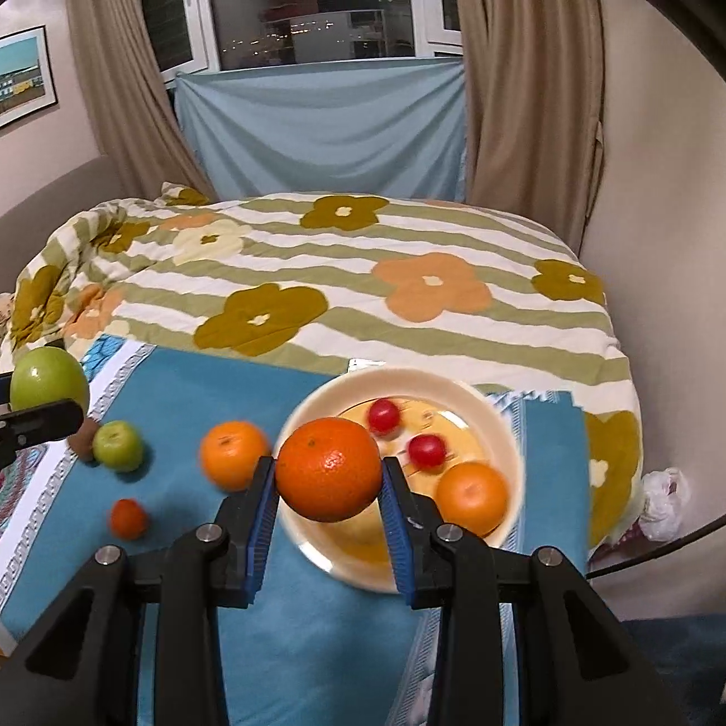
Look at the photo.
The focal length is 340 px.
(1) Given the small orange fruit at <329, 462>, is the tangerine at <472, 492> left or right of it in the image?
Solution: right
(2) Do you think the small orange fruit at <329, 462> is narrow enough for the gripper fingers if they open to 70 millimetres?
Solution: yep
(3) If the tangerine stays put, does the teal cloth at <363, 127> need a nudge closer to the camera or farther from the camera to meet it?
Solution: closer
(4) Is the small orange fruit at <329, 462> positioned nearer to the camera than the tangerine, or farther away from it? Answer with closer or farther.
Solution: closer
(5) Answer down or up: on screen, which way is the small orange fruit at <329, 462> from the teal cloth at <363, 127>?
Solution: down
